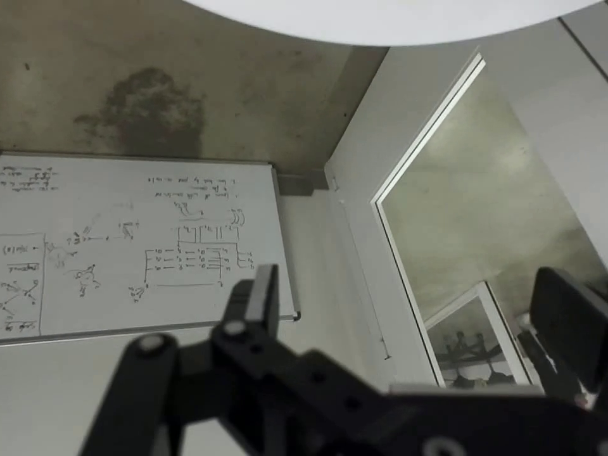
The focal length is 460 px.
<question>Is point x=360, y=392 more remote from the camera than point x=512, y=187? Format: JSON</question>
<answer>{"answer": false}</answer>
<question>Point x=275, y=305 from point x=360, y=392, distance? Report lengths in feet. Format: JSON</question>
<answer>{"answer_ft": 0.2}</answer>
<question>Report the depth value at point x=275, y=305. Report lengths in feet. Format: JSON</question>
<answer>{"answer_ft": 0.4}</answer>
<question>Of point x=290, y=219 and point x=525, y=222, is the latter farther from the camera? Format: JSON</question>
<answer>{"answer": true}</answer>
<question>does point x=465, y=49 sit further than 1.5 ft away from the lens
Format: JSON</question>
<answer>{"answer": true}</answer>
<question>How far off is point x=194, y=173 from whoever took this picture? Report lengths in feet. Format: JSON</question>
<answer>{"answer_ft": 5.5}</answer>
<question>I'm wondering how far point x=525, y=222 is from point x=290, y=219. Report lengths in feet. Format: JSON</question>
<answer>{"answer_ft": 5.1}</answer>
